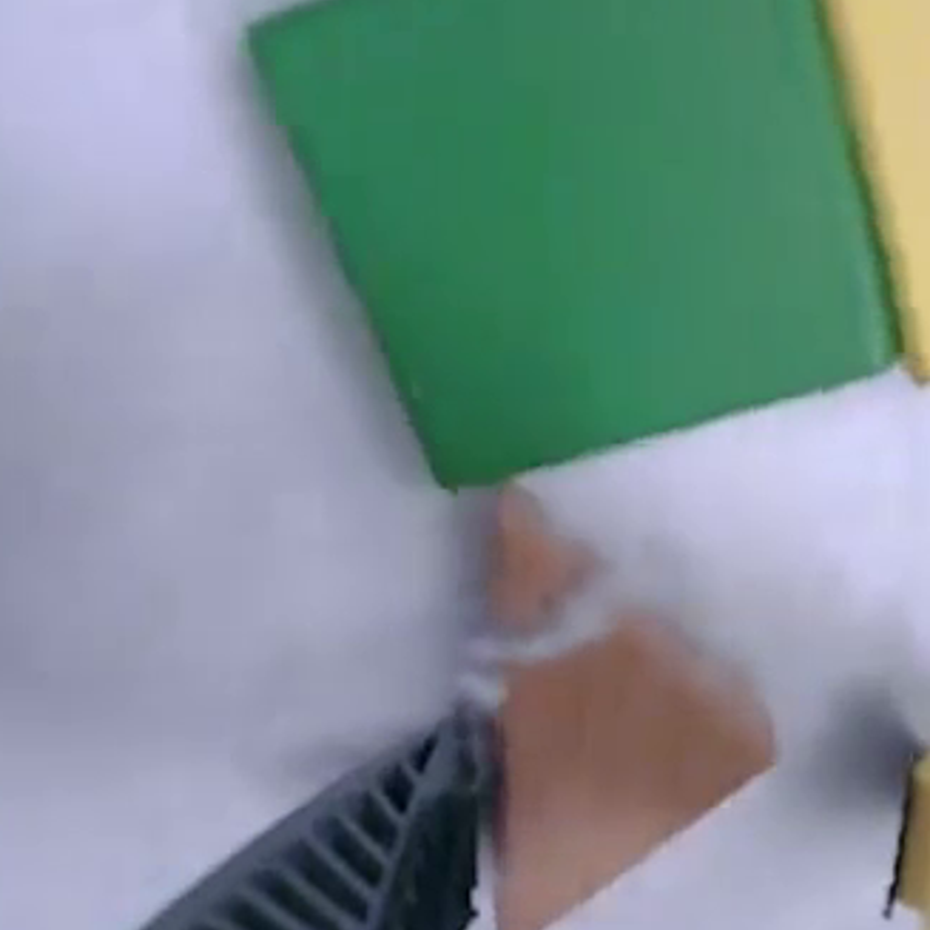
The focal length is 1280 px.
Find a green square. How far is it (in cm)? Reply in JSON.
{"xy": [570, 137], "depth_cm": 8.5}
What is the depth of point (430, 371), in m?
0.093
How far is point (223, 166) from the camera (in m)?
0.095
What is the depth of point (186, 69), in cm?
9.2
